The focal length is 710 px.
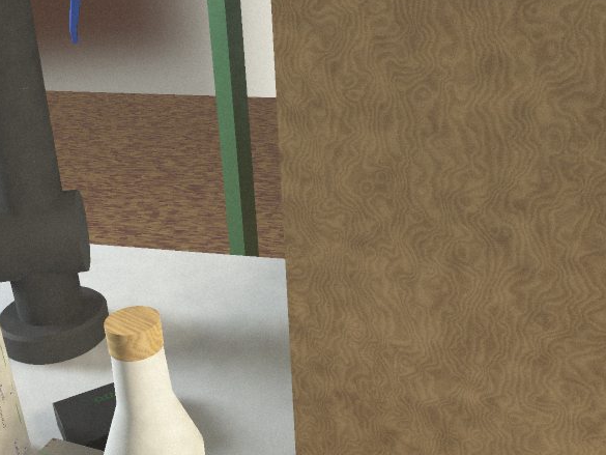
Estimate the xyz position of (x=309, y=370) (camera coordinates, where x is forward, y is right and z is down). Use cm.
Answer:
(39.6, 0.4, 8.0)

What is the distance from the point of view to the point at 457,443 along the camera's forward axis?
36.8cm

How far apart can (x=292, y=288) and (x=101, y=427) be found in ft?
1.078

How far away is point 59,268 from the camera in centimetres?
73.5

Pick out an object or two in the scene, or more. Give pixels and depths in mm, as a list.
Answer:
- bottle [148,416]: 401 mm

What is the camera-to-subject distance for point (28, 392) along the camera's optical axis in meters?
0.715

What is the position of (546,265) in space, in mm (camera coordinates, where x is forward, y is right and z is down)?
(307, 106, 17)

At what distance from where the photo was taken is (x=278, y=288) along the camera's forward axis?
2.901 ft

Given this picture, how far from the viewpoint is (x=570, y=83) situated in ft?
0.896

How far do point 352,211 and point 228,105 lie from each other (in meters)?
1.605

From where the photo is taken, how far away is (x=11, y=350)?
0.755 meters

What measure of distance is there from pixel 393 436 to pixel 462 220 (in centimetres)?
13.9

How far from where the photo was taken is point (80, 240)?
730 mm

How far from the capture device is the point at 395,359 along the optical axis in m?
0.365
